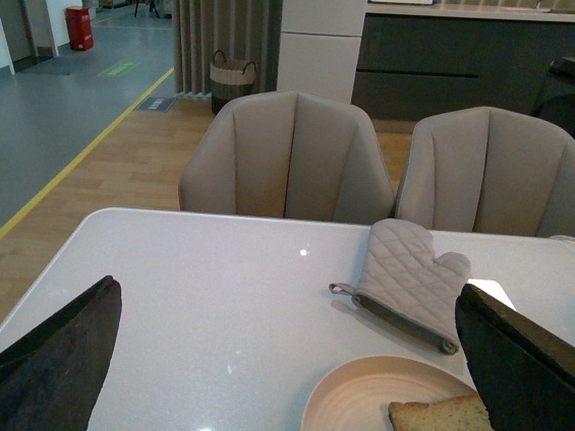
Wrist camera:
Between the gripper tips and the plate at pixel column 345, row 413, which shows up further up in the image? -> In the image, the gripper tips appear further up.
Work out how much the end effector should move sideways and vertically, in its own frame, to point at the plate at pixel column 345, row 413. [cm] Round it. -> It's 10 cm to the right and 34 cm down.
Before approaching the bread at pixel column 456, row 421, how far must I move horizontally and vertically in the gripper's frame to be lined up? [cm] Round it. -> The in-plane displacement from the gripper axis to the bread at pixel column 456, row 421 amounts to 20 cm to the right and 31 cm down.
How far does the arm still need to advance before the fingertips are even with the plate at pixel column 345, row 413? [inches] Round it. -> Around 7 in forward.
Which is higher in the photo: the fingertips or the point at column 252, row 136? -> In the photo, the point at column 252, row 136 appears higher than the fingertips.
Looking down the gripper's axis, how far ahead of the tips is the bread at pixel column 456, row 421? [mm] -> Something like 161 mm.
